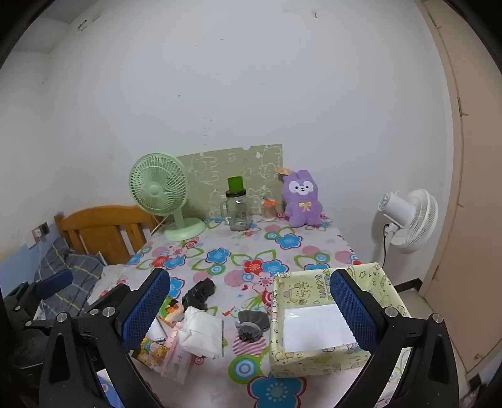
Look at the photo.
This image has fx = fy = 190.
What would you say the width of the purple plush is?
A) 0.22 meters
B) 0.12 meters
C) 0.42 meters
B
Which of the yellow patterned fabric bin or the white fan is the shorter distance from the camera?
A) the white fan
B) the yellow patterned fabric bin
B
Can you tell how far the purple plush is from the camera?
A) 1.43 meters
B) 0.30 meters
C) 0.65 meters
C
